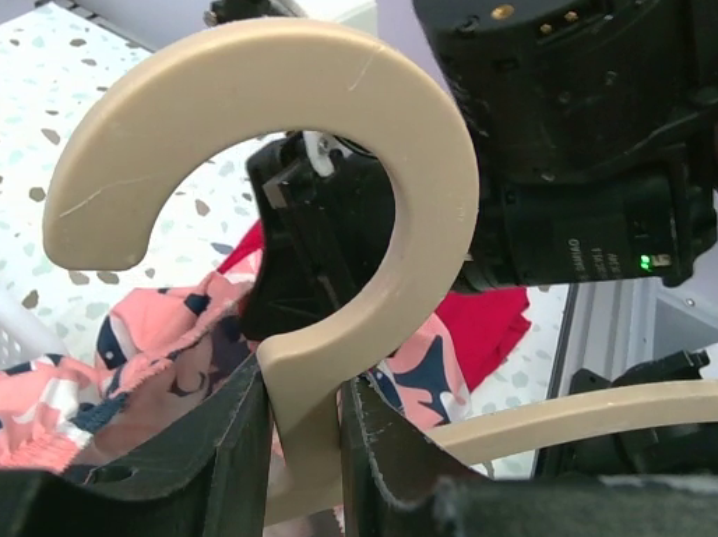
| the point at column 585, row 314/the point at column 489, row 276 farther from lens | The point at column 585, row 314. |
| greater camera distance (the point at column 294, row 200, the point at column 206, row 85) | The point at column 294, row 200. |
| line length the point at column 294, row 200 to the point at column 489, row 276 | 74 mm. |
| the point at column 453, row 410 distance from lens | 410 mm. |
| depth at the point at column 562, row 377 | 520 mm. |
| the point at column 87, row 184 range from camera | 83 mm. |
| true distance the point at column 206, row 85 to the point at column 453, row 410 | 368 mm. |
